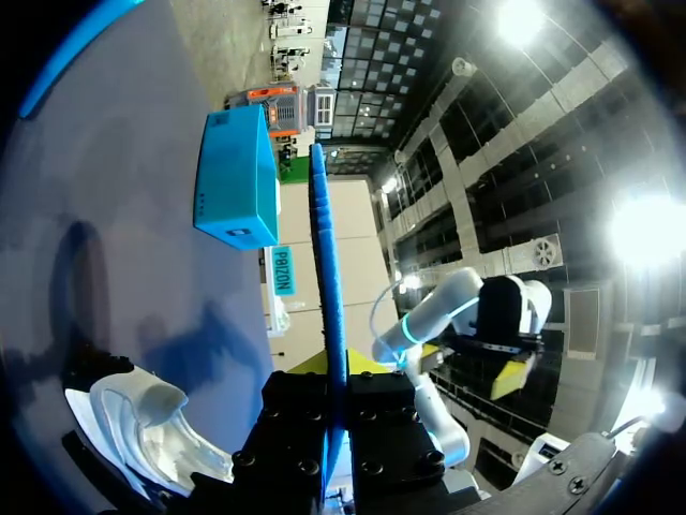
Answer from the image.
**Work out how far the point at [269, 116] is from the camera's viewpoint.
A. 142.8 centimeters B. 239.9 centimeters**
B

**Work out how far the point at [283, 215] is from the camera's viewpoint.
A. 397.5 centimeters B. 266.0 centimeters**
B

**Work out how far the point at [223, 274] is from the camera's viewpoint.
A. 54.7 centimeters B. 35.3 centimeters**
A

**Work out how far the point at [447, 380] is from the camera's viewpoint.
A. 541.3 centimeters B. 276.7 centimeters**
A

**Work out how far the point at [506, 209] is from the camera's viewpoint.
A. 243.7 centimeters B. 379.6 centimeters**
B

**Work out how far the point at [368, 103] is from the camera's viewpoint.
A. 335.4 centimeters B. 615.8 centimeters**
B

